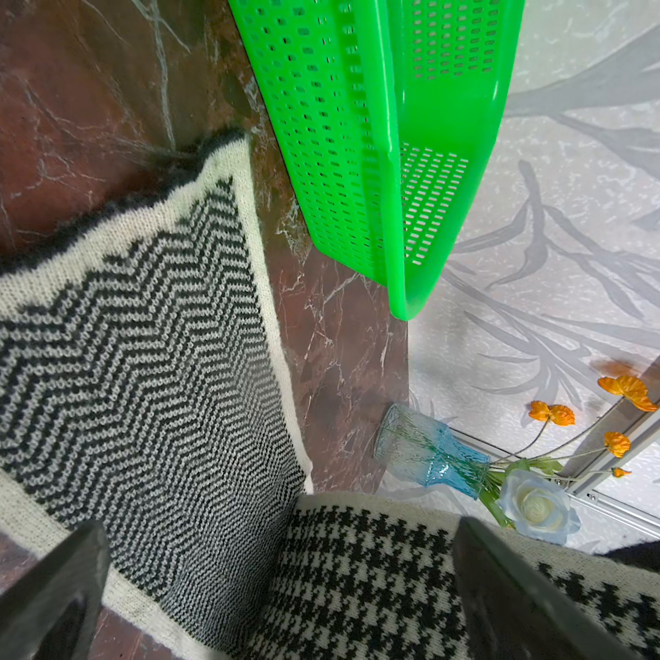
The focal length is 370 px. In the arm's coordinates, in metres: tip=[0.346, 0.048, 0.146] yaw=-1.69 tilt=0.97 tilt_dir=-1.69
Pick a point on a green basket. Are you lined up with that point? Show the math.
Green basket: pixel (383, 78)
Spot straight below the gripper: (33, 371)
Error right in the image ~ 0.110 m
Error up in the image ~ 0.104 m
Image right, in the arm's axes = (cos(yaw), sin(yaw)) = (cos(-1.69), sin(-1.69)) = (-0.119, -0.993)
Image up, in the arm's axes = (-sin(yaw), cos(yaw)) = (0.993, -0.119)
Move = error right * image right + error up * image up = 0.110 * (-0.119, -0.993) + 0.104 * (0.993, -0.119) = (0.090, -0.122) m
New position = tip + move = (0.346, 0.048) + (0.090, -0.122) = (0.436, -0.074) m
Length of the move = sqrt(0.090**2 + (-0.122)**2) = 0.152 m
Lined up (within 0.02 m)? 0.152 >= 0.02, so no
